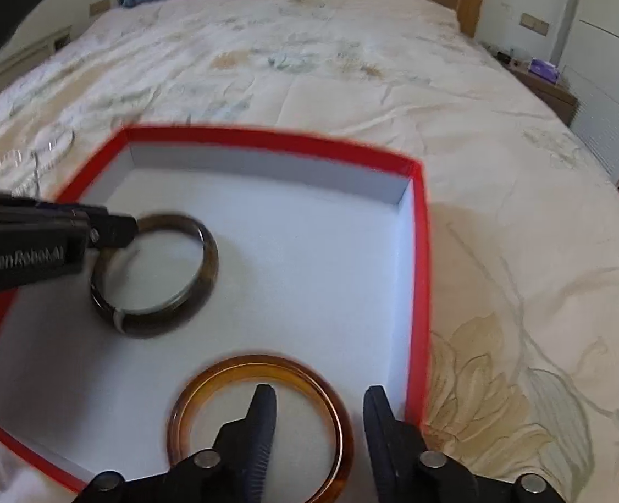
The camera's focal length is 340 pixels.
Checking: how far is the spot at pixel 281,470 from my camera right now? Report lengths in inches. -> 4.5 inches.
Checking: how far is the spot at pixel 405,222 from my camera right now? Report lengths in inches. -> 7.6 inches.
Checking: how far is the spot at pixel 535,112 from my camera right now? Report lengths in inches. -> 15.2 inches.
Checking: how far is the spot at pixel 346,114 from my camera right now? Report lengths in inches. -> 11.3 inches.
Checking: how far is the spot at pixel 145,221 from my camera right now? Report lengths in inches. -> 7.5 inches.
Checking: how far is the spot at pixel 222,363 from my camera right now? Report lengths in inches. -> 5.4 inches.
